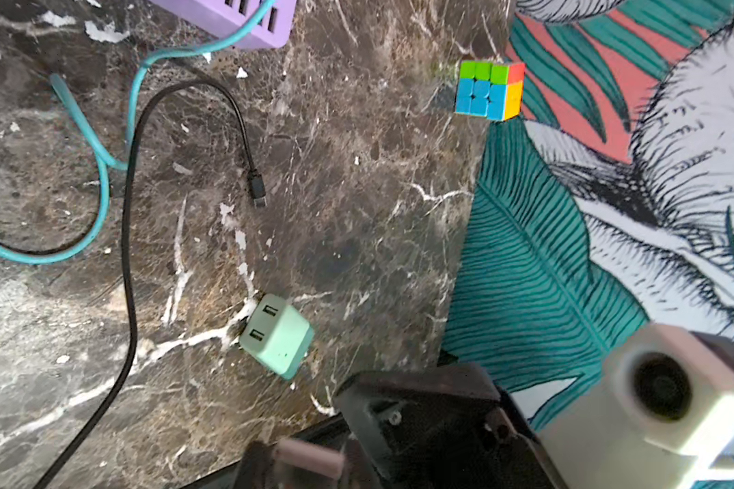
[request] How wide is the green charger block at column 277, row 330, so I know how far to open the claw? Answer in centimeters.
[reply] The green charger block at column 277, row 330: about 4.7 cm.
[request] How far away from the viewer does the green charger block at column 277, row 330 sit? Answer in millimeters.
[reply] Approximately 311 mm.
